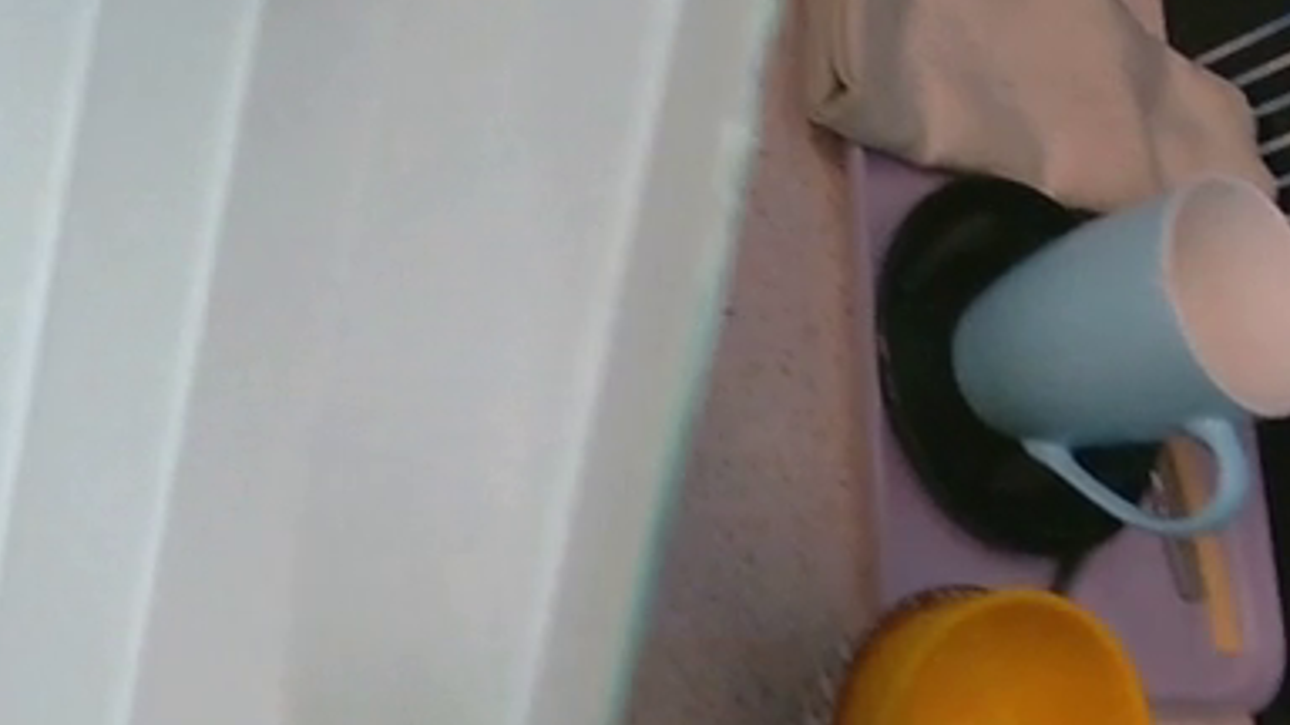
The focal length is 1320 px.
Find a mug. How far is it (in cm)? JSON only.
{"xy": [1177, 313], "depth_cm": 40.4}
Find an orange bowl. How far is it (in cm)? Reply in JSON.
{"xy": [989, 706], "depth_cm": 41.2}
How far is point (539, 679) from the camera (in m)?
0.126
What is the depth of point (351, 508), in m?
0.163
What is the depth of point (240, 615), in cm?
18.5
